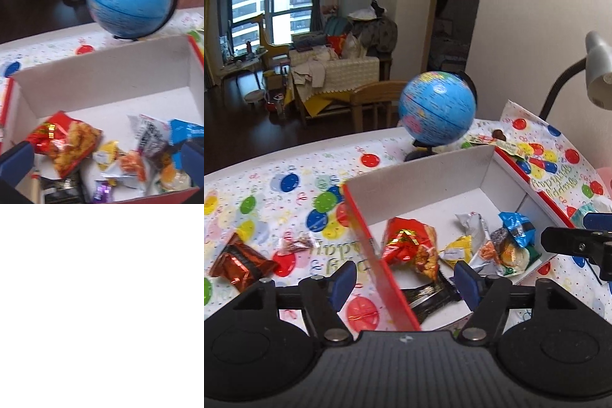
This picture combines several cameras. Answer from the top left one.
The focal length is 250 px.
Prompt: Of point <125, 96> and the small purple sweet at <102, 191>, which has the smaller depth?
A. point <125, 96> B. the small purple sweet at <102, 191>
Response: B.

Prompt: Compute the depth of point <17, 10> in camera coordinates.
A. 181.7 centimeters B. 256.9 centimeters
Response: B.

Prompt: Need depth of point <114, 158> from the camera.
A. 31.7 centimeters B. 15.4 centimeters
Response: A.

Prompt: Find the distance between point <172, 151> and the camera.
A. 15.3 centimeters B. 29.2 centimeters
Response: B.

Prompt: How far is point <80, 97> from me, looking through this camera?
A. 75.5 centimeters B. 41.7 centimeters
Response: B.

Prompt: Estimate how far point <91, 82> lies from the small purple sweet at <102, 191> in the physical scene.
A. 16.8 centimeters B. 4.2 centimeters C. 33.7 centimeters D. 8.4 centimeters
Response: A.

